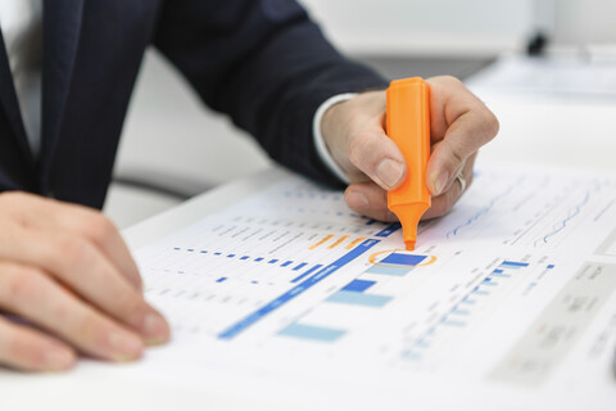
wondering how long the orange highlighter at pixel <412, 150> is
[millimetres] Roughly 102 millimetres.
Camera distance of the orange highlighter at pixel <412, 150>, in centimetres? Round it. Roughly 73 centimetres.
